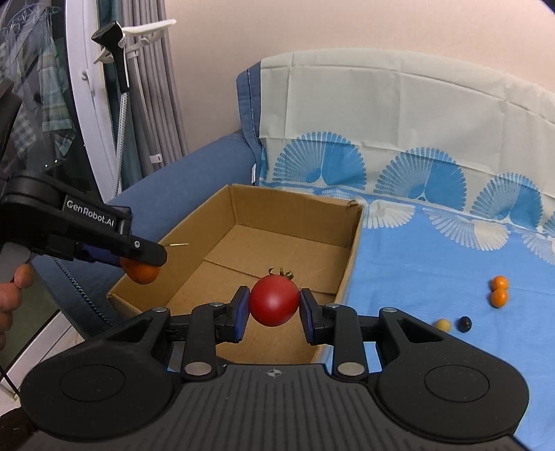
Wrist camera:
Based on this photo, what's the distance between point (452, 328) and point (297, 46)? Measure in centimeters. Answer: 88.6
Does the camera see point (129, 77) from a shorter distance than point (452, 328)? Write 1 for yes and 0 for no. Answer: 0
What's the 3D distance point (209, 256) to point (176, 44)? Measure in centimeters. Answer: 95.5
